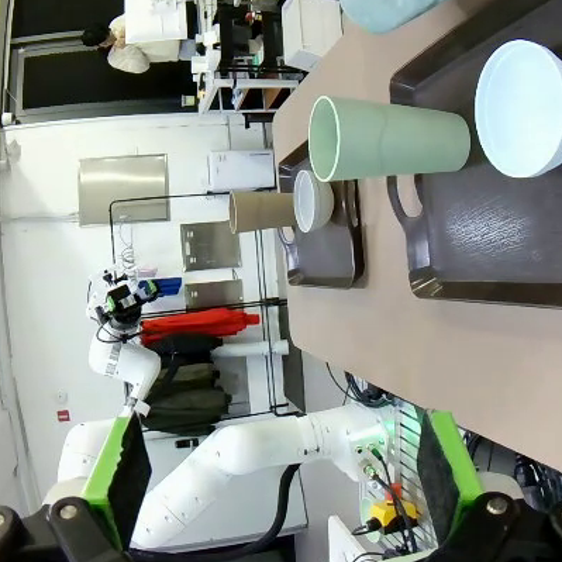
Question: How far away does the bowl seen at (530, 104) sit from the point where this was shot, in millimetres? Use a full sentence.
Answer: The camera sees the bowl seen at (530, 104) at a depth of 357 mm.

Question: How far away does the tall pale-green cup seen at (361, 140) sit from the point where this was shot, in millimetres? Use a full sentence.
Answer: The camera sees the tall pale-green cup seen at (361, 140) at a depth of 463 mm.

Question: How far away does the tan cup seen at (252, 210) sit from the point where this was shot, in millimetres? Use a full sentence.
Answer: The camera sees the tan cup seen at (252, 210) at a depth of 996 mm.

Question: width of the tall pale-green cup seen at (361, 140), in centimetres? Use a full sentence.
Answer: For the tall pale-green cup seen at (361, 140), the width is 7.1 cm.

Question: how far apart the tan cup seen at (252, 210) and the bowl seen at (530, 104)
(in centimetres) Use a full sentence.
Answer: The straight-line distance between the tan cup seen at (252, 210) and the bowl seen at (530, 104) is 68.4 cm.

